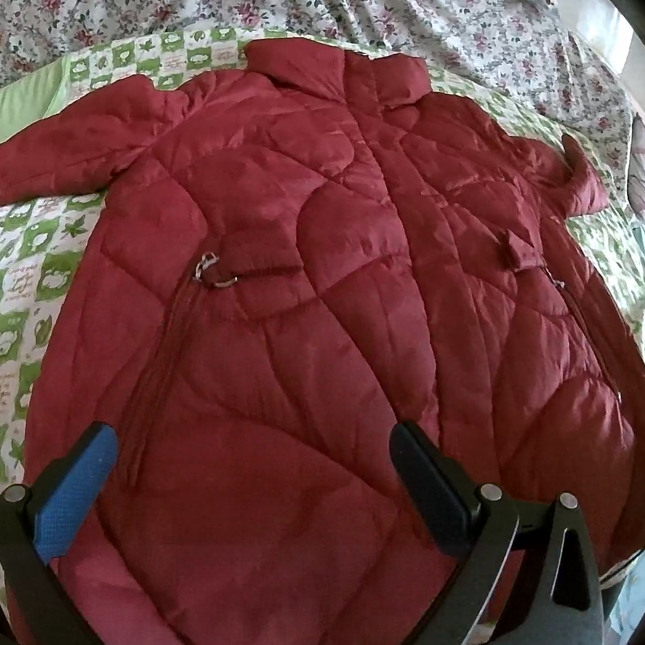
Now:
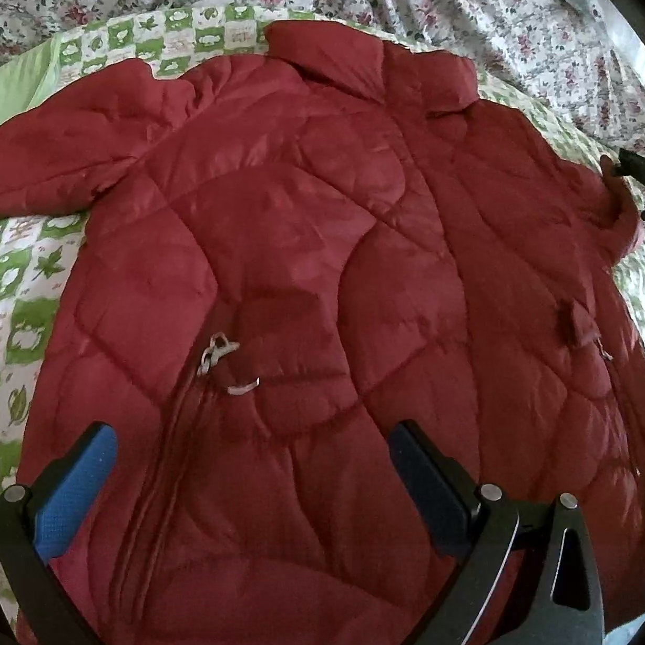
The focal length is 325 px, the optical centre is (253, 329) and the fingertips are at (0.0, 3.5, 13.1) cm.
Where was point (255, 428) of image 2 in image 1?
[235, 311]
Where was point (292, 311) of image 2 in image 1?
[262, 234]
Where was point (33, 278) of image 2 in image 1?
[61, 238]
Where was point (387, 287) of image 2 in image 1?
[337, 223]
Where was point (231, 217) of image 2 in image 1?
[217, 180]
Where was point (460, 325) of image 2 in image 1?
[402, 249]
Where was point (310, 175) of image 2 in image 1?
[276, 152]
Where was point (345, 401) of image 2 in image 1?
[305, 296]
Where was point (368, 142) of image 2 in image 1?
[324, 128]
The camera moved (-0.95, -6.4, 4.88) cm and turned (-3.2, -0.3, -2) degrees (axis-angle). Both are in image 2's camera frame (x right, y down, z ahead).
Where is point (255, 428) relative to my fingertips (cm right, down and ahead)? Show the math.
Match in image 1: (235, 311)
Lens distortion: small
With the camera's turn undone = (235, 311) rotated by (3.2, 0.3, 2) degrees = (238, 292)
Parallax in y = 292 - 428 = -136 px
Pixels from centre = 292 - 329 = -37 px
Depth = (focal length * move down - pixels from centre * move ahead) / parallax = (325 * (-6.4) - (-37) * 4.88) / (-136) = (-2080 - (-180.56)) / (-136) = -1899.44 / (-136) = 14.0 cm
Right of the camera = (x - centre x) * depth / focal length = (255 - 253) * 14.0 / 325 = 0.1 cm
Down from the camera = (y - centre y) * depth / focal length = (428 - 329) * 14.0 / 325 = 4.3 cm
From the fingertips = (right, down, depth) - fingertips = (0.1, 4.3, 14.0) - (0.0, 3.5, 13.1) = (0.1, 0.8, 0.9) cm
Would closing now pinch that exact spot? maybe
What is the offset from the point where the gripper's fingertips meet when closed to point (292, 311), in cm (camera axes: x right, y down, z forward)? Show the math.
Match in image 1: (262, 234)
Lens distortion: small
With the camera's turn undone = (262, 234) rotated by (3.2, 0.3, 2) degrees = (268, 214)
Parallax in y = 214 - 311 = -97 px
Pixels from centre = 214 - 329 = -115 px
Depth = (focal length * move down - pixels from centre * move ahead) / parallax = (325 * (-6.4) - (-115) * 4.88) / (-97) = (-2080 - (-561.2)) / (-97) = -1518.8 / (-97) = 15.7 cm
Right of the camera = (x - centre x) * depth / focal length = (292 - 253) * 15.7 / 325 = 1.9 cm
Down from the camera = (y - centre y) * depth / focal length = (311 - 329) * 15.7 / 325 = -0.9 cm
From the fingertips = (right, down, depth) - fingertips = (1.9, -0.9, 15.7) - (0.0, 3.5, 13.1) = (1.9, -4.4, 2.6) cm
Would closing now pinch that exact spot? no
